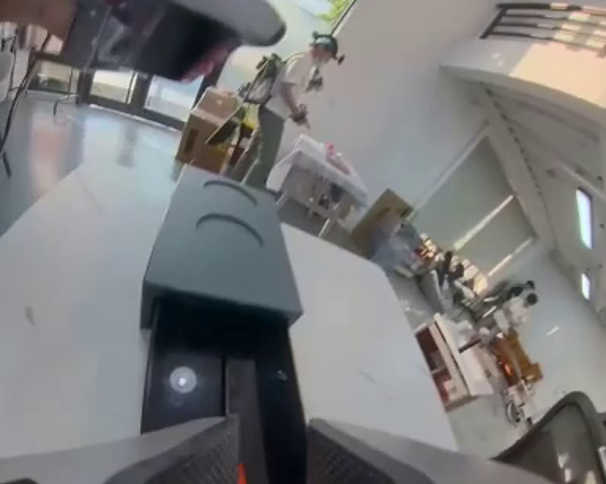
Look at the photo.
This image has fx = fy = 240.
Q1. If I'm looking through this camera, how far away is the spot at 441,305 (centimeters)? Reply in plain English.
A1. The spot at 441,305 is at a depth of 421.2 centimeters.

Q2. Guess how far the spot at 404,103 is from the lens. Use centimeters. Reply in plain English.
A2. The distance from the camera to the spot at 404,103 is 287.9 centimeters.

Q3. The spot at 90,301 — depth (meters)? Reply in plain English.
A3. The camera is separated from the spot at 90,301 by 0.191 meters.

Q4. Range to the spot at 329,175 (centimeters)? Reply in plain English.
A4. Measured from the camera, the spot at 329,175 is 170.4 centimeters away.

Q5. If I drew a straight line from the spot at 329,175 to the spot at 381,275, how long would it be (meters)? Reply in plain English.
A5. Going straight from the spot at 329,175 to the spot at 381,275 covers 1.214 meters.

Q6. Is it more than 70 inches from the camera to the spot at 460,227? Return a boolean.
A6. true

